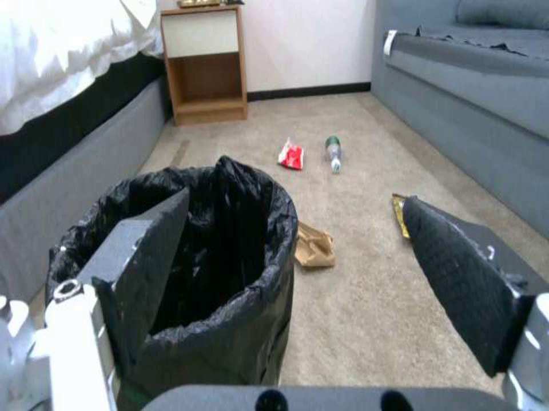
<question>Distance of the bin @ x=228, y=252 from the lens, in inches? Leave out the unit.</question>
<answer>17.8</answer>
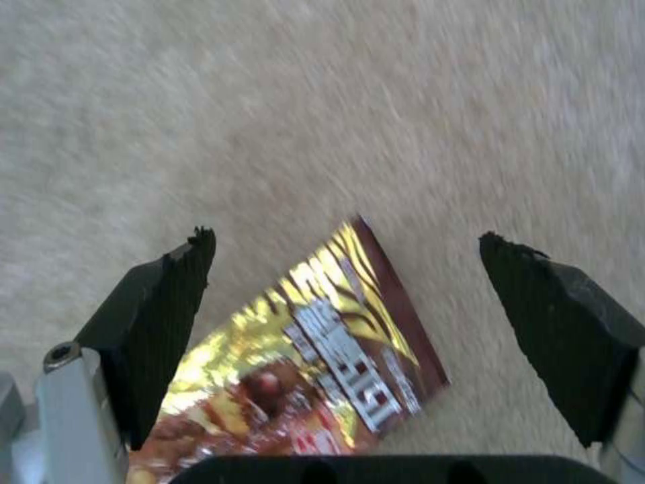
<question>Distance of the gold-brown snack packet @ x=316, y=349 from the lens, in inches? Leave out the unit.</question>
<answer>6.2</answer>
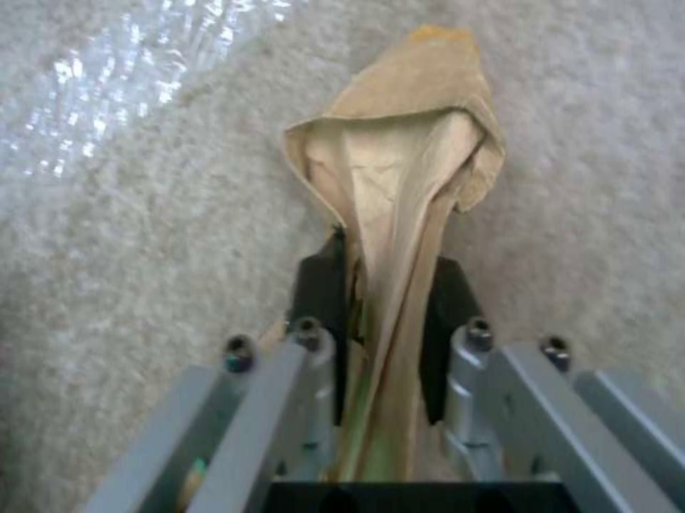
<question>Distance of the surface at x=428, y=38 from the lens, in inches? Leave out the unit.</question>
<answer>5.1</answer>
